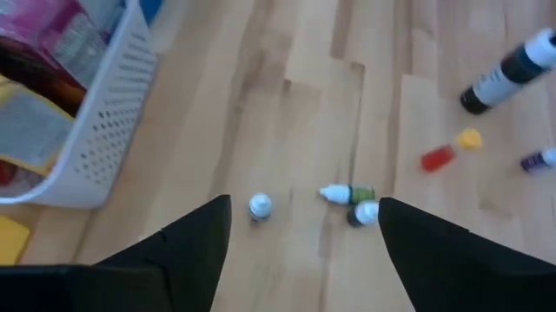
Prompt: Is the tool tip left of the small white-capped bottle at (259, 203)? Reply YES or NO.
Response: NO

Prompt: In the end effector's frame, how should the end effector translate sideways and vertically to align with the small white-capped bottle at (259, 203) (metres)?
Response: 0.027 metres to the left, 0.051 metres down

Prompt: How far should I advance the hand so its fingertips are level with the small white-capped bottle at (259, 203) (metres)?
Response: 0.096 metres

